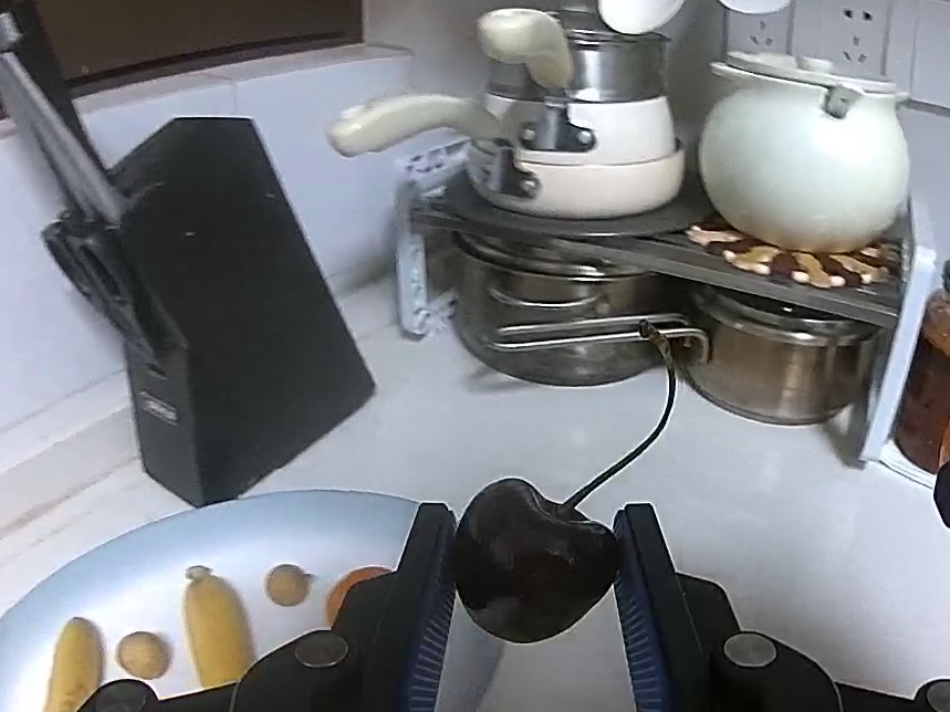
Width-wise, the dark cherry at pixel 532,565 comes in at 3 cm.
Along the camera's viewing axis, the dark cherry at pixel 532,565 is 11 cm out.
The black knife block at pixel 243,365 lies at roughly 39 cm from the camera.
